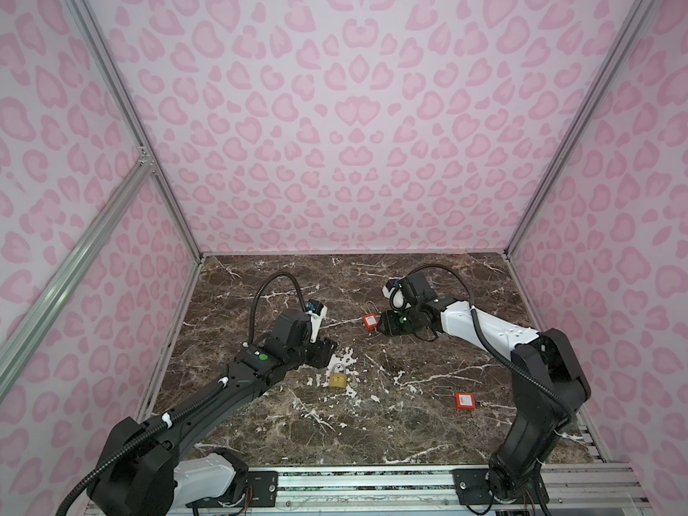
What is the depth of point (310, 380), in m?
0.919
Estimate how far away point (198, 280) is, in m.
1.170
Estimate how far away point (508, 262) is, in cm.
123.1
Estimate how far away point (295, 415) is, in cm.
85.7
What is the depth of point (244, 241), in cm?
122.3
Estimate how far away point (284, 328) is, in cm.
62.6
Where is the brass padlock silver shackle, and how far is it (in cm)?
(338, 374), 93.3 cm
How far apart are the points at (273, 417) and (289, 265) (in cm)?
53.6
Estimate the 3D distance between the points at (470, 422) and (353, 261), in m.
0.633
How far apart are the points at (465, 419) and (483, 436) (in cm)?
5.3
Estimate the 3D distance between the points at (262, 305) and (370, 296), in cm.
35.9
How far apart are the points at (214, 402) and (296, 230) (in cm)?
78.6
